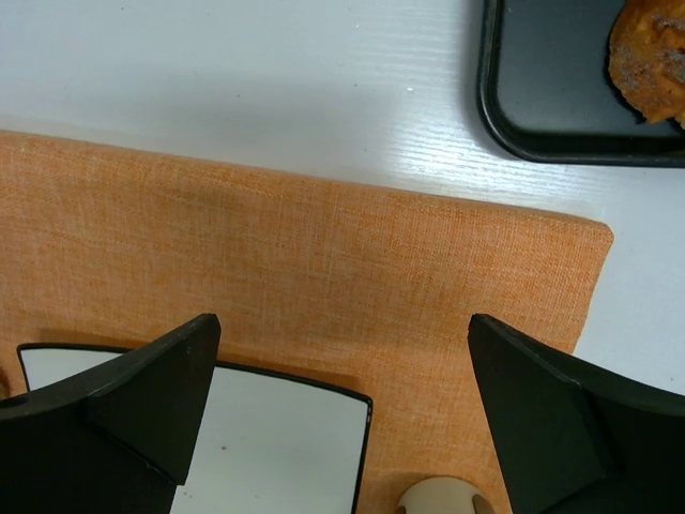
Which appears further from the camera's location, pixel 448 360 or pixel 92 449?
pixel 448 360

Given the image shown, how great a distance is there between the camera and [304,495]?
277 millimetres

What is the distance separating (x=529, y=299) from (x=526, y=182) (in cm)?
6.5

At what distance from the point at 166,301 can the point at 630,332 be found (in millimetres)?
282

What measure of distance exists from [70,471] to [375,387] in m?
0.204

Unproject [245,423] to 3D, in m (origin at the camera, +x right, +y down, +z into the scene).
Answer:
(-0.066, 0.101, 0.264)

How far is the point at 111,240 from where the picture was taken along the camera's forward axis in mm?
237

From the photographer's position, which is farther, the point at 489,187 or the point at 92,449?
the point at 489,187

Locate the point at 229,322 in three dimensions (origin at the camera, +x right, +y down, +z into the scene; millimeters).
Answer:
(-73, 36, 253)

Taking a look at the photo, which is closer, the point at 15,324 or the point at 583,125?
the point at 583,125

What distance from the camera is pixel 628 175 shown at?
23.3 centimetres

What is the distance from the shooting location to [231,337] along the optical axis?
25.6cm

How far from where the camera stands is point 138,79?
23.0cm

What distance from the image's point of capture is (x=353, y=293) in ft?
0.789

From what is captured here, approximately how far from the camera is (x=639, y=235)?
0.789 ft

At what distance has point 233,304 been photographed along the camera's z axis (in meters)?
0.248

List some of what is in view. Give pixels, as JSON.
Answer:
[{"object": "square mirror-like plate", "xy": [268, 450]}]

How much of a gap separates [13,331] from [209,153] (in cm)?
17.2
